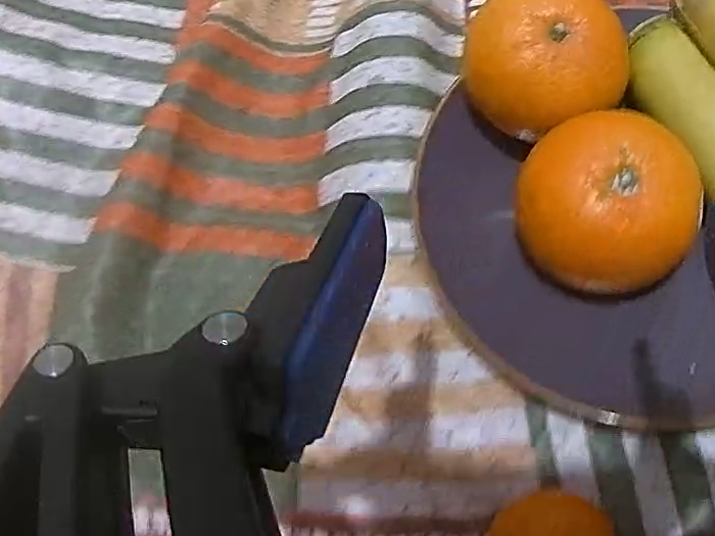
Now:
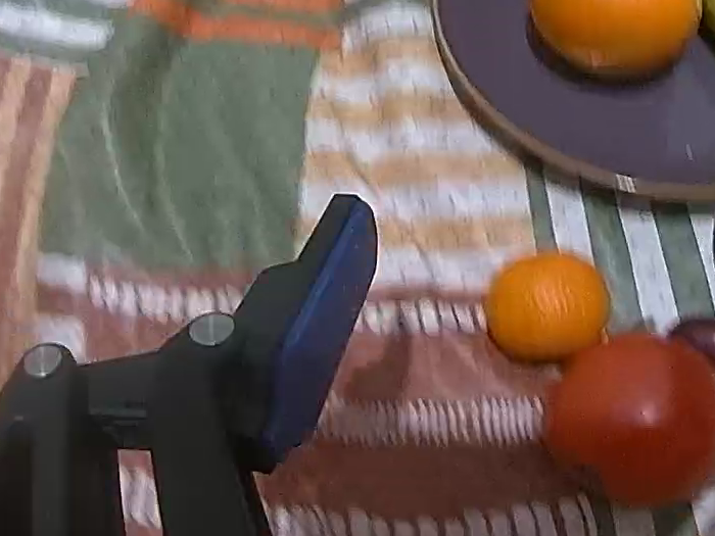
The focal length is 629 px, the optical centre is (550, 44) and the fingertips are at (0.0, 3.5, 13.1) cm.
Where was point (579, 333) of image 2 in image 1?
out of view
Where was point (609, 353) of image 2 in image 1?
out of view
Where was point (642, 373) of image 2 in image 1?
out of view
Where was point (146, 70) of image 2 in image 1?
[124, 291]
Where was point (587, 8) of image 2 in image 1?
[577, 235]
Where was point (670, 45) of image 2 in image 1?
[669, 260]
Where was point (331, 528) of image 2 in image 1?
out of view
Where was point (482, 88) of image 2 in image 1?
[471, 320]
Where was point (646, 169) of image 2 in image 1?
[647, 401]
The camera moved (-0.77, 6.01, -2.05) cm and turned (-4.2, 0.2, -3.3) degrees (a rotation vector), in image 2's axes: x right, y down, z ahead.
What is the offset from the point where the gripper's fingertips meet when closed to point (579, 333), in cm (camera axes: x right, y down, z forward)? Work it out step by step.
In image 1: out of view, so can't triangulate
Estimated depth ≈ 16.1 cm
Right of the camera ≈ 0.8 cm
Down from the camera ≈ 8.0 cm
Offset = (right, down, depth) − fingertips = (0.8, 8.0, 16.1) − (0.0, 3.5, 13.1) = (0.8, 4.5, 3.0) cm
Between the fingers? no
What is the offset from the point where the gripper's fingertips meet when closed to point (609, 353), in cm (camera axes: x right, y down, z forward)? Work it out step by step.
In image 1: out of view, so can't triangulate
Estimated depth ≈ 14.8 cm
Right of the camera ≈ 1.5 cm
Down from the camera ≈ 8.0 cm
Offset = (right, down, depth) − fingertips = (1.5, 8.0, 14.8) − (0.0, 3.5, 13.1) = (1.5, 4.5, 1.7) cm
Between the fingers? no
